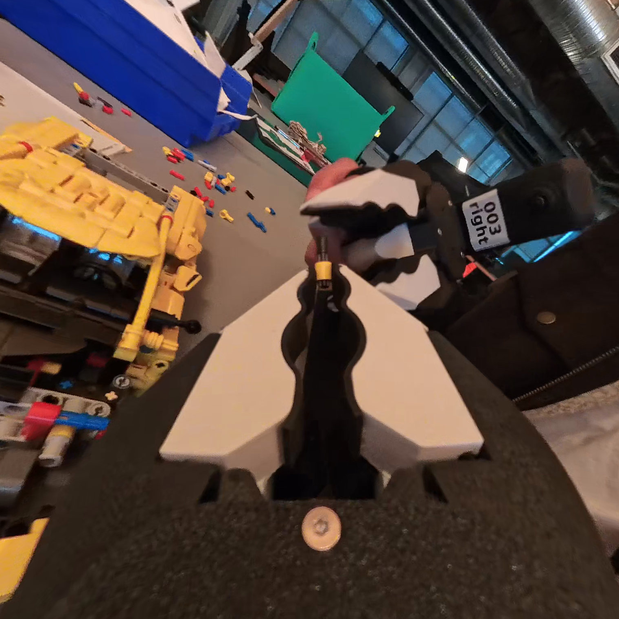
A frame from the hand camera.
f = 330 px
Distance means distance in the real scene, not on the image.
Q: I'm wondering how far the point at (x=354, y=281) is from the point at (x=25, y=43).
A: ~513 mm.
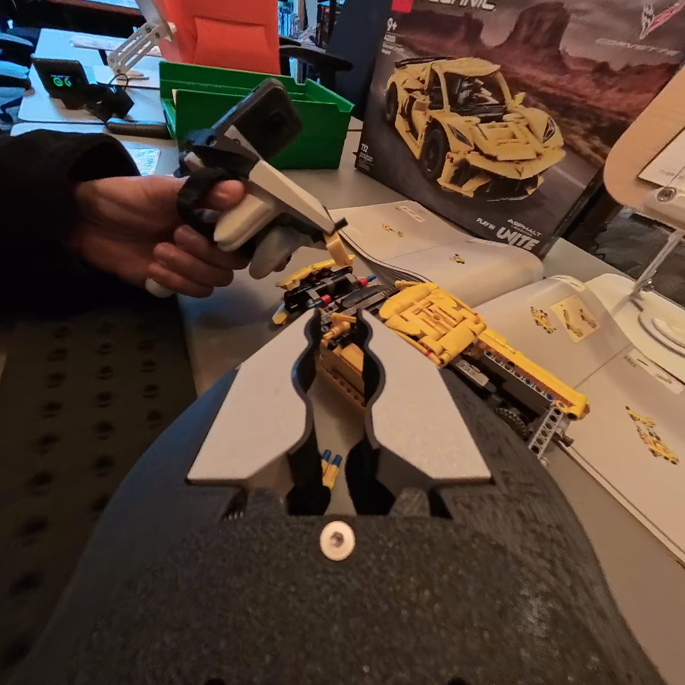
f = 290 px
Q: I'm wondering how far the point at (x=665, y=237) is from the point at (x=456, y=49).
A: ~3548 mm.
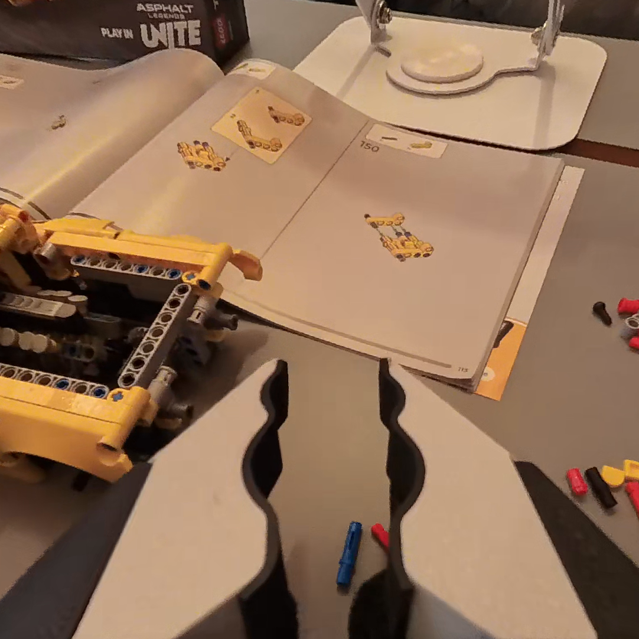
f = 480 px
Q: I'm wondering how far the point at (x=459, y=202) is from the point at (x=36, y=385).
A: ~247 mm.
